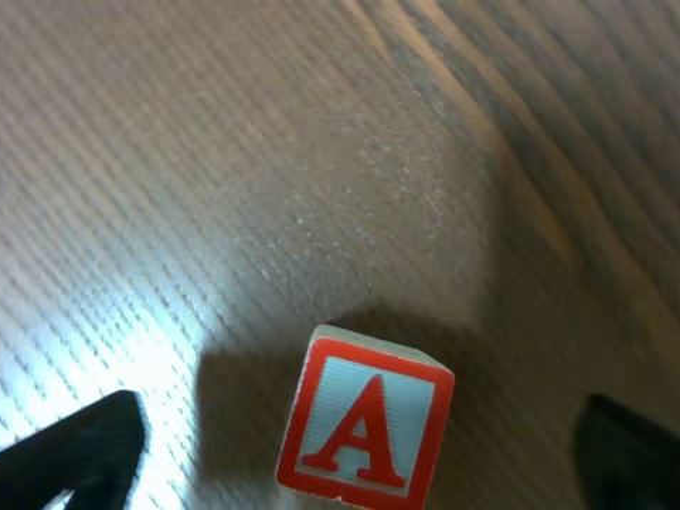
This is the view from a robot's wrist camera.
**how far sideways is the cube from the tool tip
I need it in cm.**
Estimate: 0.2 centimeters right.

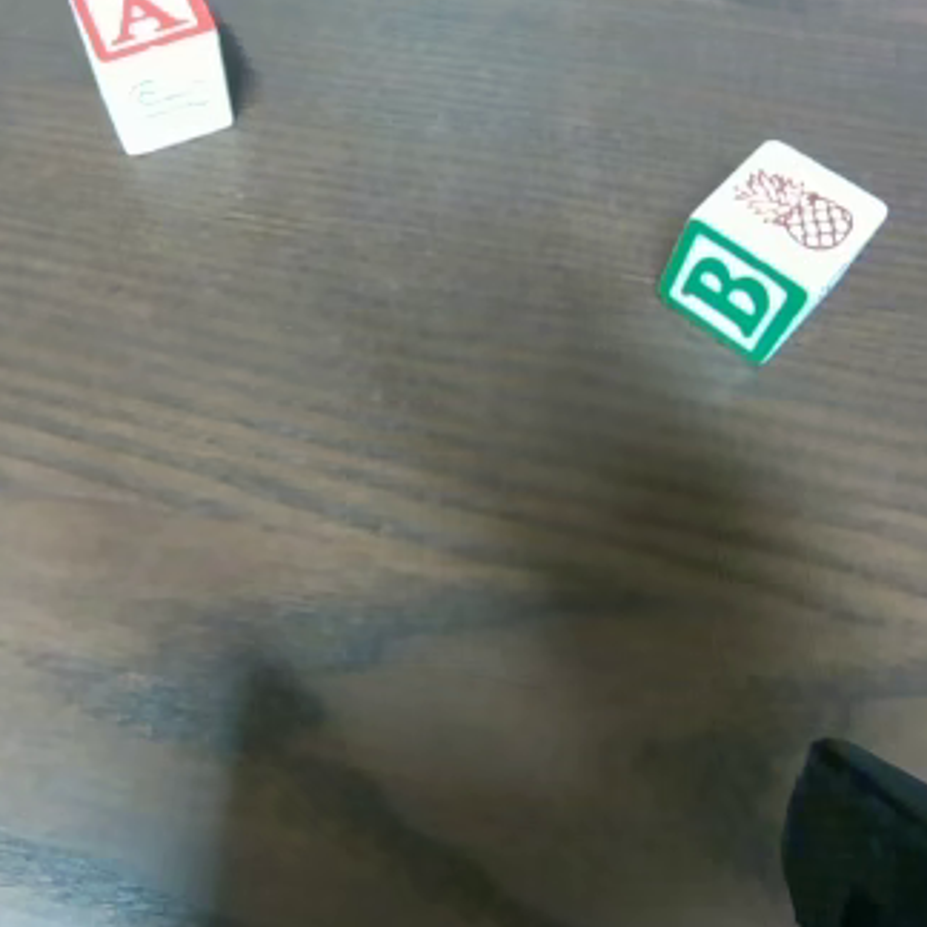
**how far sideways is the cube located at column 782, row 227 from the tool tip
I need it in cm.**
Estimate: 8.9 centimeters right.

